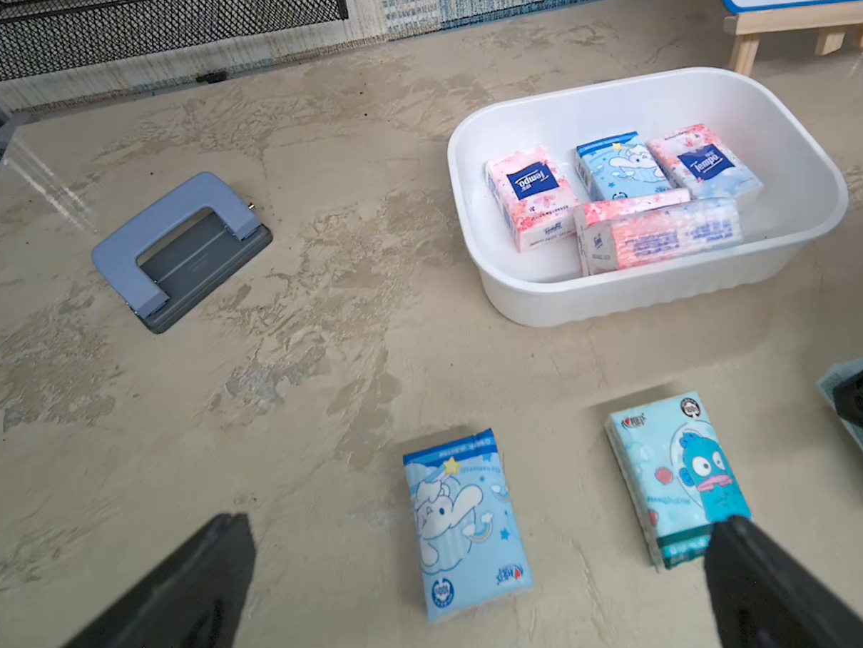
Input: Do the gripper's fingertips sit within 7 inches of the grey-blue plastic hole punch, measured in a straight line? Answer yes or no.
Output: no
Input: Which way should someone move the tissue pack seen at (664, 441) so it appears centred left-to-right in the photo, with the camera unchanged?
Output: left
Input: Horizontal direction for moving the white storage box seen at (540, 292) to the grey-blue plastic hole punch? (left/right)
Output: left
